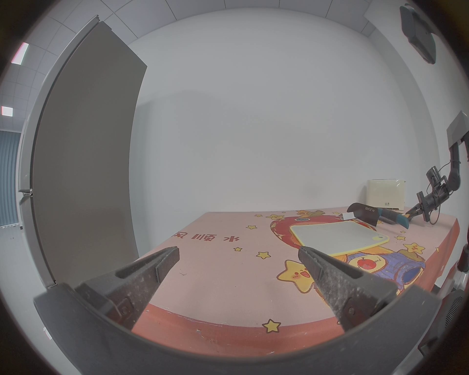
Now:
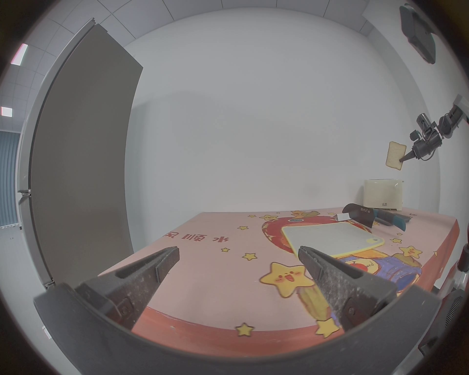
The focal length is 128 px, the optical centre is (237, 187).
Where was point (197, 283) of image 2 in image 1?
[215, 283]
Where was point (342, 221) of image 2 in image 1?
[347, 220]
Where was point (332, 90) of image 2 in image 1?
[335, 91]
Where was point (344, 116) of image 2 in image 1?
[347, 117]
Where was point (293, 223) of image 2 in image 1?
[300, 222]
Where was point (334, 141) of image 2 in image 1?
[337, 142]
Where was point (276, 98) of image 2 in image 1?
[281, 98]
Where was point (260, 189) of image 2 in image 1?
[266, 189]
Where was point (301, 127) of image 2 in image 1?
[306, 127]
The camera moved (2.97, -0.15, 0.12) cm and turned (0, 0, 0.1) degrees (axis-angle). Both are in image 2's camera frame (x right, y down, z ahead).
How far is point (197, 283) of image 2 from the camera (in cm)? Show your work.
In image 1: (215, 283)
Lens distortion: too large to triangulate
Estimated depth ≈ 17.1 cm
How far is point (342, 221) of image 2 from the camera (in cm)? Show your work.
In image 1: (347, 220)
Lens distortion: too large to triangulate
Estimated depth ≈ 39.4 cm
